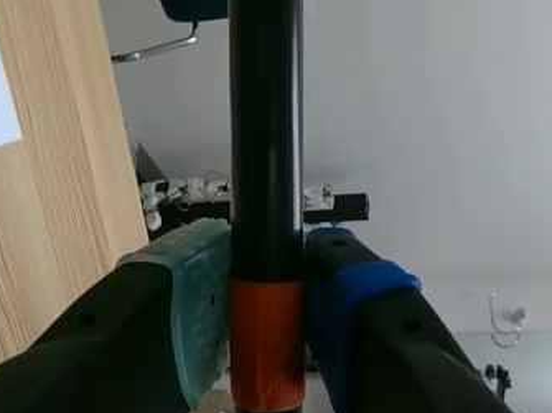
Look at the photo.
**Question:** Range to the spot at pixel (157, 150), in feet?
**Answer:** Close to 6.8 feet.

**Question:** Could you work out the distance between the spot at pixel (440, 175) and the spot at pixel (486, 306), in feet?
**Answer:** Looks like 2.6 feet.

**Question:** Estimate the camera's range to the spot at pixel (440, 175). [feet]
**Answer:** I'd estimate 6.5 feet.

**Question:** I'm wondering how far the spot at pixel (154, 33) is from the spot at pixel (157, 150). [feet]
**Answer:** I get 1.7 feet.

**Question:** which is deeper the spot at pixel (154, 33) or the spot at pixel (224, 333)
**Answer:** The spot at pixel (154, 33) sits farther back.

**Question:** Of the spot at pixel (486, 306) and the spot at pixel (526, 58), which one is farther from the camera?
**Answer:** I think the spot at pixel (486, 306).

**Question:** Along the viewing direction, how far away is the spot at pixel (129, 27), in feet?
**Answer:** Depth: 5.3 feet.

